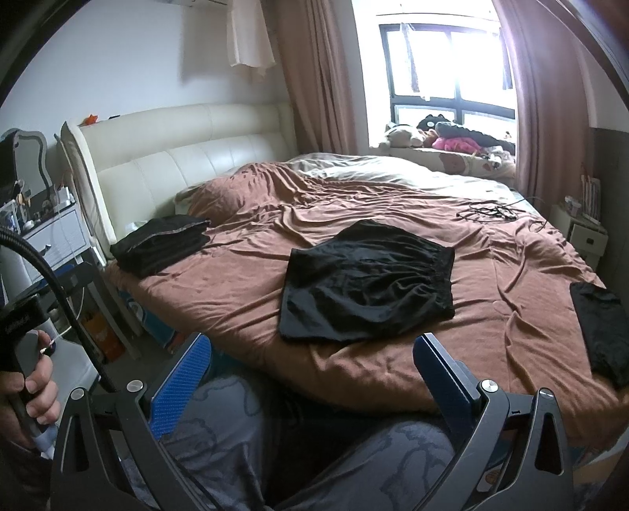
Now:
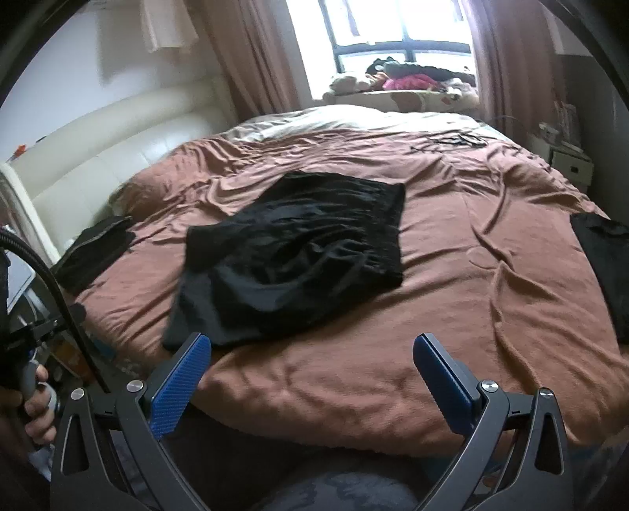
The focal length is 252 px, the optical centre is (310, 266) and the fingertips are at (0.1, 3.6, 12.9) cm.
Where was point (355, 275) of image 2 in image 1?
[429, 307]
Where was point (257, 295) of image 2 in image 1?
[362, 310]
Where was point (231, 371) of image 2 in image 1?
[347, 359]
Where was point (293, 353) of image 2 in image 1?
[390, 350]
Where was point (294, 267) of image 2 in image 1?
[385, 296]
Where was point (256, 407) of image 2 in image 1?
[368, 382]
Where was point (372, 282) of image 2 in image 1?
[438, 313]
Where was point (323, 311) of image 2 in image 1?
[409, 326]
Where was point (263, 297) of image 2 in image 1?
[367, 313]
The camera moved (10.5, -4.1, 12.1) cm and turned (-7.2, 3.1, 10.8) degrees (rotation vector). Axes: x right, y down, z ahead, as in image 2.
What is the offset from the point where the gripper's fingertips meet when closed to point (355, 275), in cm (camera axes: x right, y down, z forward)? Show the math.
Match in image 1: (429, 307)
Lens distortion: too large to triangulate
Depth by eye ≈ 30.1 cm
Right of the camera = (x - centre x) * depth / focal length = (355 - 310) * 30.1 / 252 = 5.4 cm
Down from the camera = (y - centre y) * depth / focal length = (275 - 266) * 30.1 / 252 = 1.1 cm
From the fingertips = (right, down, depth) - fingertips = (5.4, 1.1, 30.1) - (0.1, 3.6, 12.9) = (5.3, -2.5, 17.2) cm
Between the fingers? no
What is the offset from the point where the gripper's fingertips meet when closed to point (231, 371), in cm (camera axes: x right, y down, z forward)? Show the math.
Match in image 1: (347, 359)
Lens distortion: too large to triangulate
Depth by eye ≈ 24.4 cm
Right of the camera ≈ -8.5 cm
Down from the camera ≈ 11.2 cm
From the fingertips = (right, down, depth) - fingertips = (-8.5, 11.2, 24.4) - (0.1, 3.6, 12.9) = (-8.6, 7.6, 11.5) cm
Between the fingers? no
